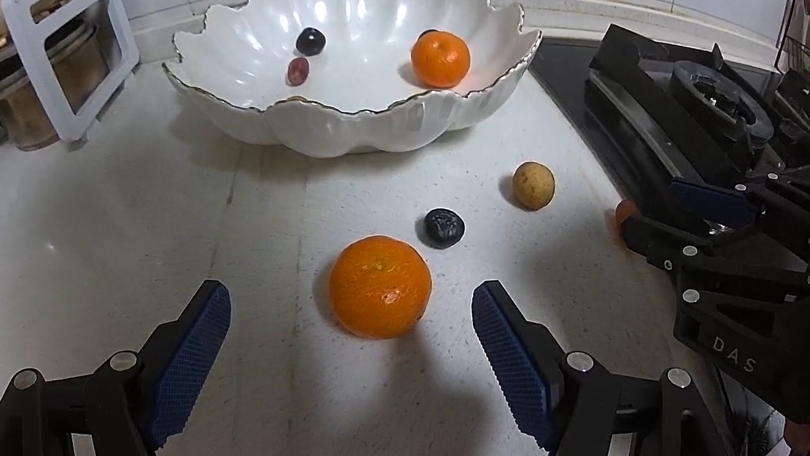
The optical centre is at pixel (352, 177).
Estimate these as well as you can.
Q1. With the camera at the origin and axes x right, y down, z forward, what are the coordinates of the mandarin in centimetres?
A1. (1.2, 4.1, 14.6)

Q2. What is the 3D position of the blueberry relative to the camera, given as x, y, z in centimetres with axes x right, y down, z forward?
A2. (4.7, 2.3, 18.9)

